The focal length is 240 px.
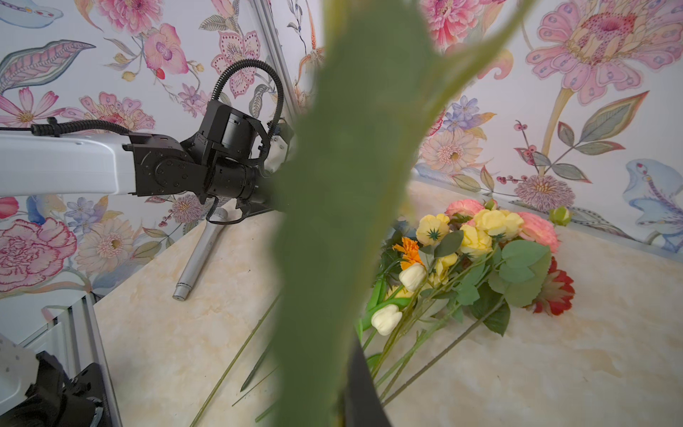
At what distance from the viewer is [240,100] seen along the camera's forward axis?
72.5 cm

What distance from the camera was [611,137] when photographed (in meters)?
0.368

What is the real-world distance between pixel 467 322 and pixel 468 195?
293 mm

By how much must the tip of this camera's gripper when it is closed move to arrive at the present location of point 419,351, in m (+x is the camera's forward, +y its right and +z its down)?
(0.268, 0.130, 0.157)

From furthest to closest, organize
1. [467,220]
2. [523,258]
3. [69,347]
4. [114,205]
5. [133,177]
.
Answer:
[114,205]
[69,347]
[467,220]
[523,258]
[133,177]

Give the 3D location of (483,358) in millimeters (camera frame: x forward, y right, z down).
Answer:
(342, 216, 205)

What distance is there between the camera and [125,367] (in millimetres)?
447

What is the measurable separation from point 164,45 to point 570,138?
0.851 meters

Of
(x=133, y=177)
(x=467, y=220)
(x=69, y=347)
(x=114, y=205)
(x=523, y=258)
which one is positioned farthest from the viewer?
(x=114, y=205)

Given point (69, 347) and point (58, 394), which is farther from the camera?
point (69, 347)

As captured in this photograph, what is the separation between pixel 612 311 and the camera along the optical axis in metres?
0.347

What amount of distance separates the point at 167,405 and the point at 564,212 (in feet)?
2.332

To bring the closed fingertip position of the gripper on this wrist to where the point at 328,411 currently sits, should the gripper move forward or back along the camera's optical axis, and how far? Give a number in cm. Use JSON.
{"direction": "back", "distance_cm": 3.7}

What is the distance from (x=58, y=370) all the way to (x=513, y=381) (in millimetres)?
649

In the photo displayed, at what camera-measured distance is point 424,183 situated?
0.610 meters

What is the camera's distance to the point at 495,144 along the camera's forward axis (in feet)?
1.584

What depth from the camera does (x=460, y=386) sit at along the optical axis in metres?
0.325

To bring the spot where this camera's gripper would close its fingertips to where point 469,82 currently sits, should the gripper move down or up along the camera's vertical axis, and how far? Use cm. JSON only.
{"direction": "up", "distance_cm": 25.7}

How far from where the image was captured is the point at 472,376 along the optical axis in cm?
33.1

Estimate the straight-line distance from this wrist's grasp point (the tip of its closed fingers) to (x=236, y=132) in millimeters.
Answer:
306

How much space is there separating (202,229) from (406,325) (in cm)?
59.0

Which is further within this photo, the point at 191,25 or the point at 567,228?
the point at 191,25

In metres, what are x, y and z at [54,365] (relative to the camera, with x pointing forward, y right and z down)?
(0.352, -0.410, 0.222)

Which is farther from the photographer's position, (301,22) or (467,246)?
(301,22)

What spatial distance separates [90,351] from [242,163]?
0.507 m

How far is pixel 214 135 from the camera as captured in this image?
32.1cm

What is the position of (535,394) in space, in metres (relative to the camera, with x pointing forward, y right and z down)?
(0.306, 0.259, 0.226)
